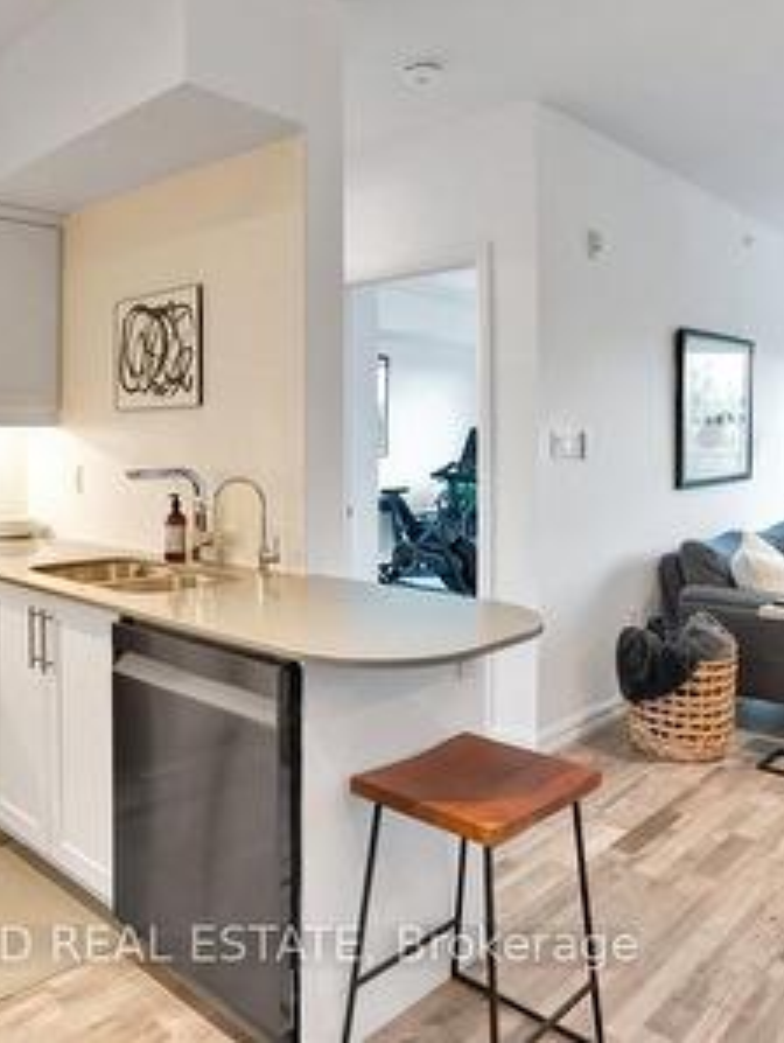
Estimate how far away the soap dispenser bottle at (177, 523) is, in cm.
295.3
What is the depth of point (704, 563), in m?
4.168
